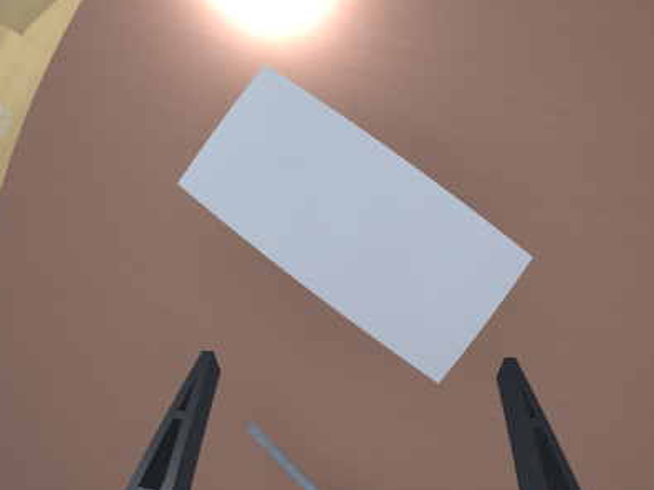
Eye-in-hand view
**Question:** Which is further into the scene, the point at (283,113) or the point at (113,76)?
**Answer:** The point at (113,76).

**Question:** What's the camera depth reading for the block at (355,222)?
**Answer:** 3.4 inches.

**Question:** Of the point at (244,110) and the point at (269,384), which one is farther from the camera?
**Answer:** The point at (269,384).

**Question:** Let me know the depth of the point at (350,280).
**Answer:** 3.4 inches.

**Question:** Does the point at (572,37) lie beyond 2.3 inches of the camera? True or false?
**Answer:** True.

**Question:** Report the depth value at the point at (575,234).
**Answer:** 4.6 inches.

